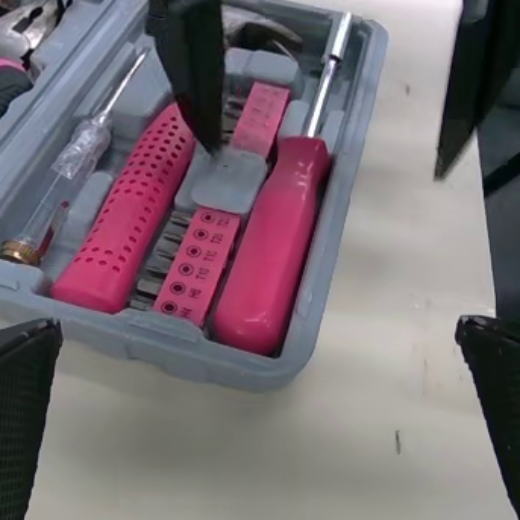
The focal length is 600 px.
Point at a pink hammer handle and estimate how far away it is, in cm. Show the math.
Position in the image: (132, 202)
Edge pixels: (107, 197), (160, 228)
Apparent size = sqrt((160 - 107)**2 + (228 - 197)**2) = 61 px
Actual size ~ 2.2 cm
Distance from the camera = focal length * actual size / apparent size = 600 * 2.2 / 61 = 21.6 cm
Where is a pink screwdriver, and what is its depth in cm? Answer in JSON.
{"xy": [269, 243], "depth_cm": 19.5}
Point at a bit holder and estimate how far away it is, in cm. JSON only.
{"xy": [213, 234], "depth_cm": 19.9}
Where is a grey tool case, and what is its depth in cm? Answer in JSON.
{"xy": [129, 335], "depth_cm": 16.9}
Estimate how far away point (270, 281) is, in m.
0.186
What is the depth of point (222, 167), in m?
0.217
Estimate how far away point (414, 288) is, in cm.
21.3
